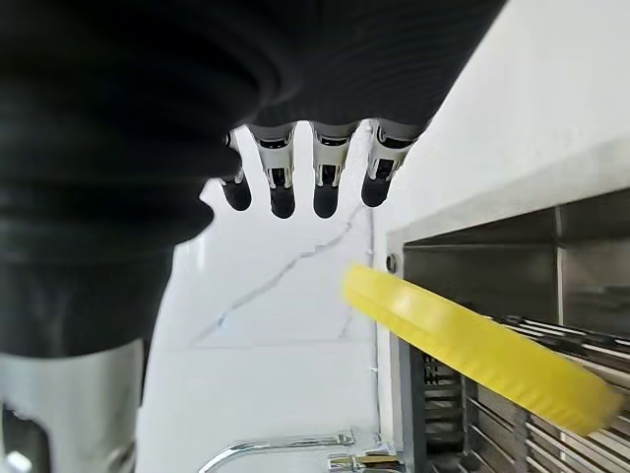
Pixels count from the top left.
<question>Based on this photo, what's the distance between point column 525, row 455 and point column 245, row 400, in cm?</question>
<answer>Straight line: 41.3 cm.</answer>
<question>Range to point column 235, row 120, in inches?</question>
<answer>That's 2.4 in.</answer>
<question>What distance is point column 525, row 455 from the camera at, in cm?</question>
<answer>Roughly 32.1 cm from the viewpoint.</answer>
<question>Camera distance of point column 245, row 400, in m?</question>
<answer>Point column 245, row 400 sits about 0.558 m away.</answer>
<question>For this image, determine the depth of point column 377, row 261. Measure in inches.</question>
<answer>22.4 in or so.</answer>
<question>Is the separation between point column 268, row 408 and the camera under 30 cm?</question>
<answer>no</answer>
